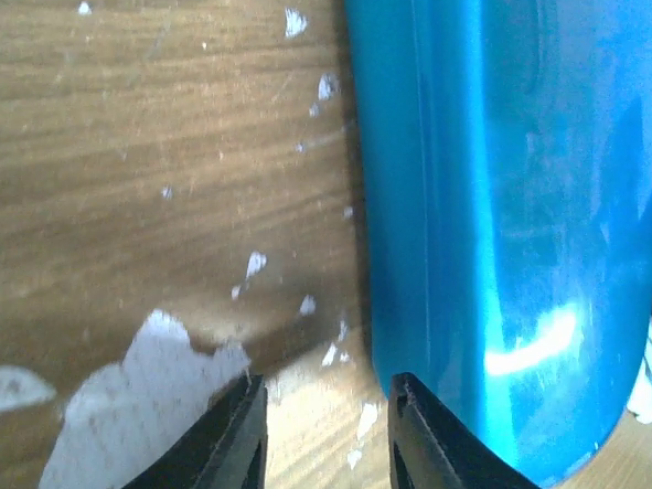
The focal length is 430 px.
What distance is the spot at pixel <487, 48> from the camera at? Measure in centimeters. The spot at pixel <487, 48> sits about 8.1 cm away.
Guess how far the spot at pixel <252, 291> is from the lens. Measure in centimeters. Somewhere near 9.5 cm.
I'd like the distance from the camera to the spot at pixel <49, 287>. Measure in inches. Around 2.8 in.
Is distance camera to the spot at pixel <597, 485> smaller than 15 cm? No.
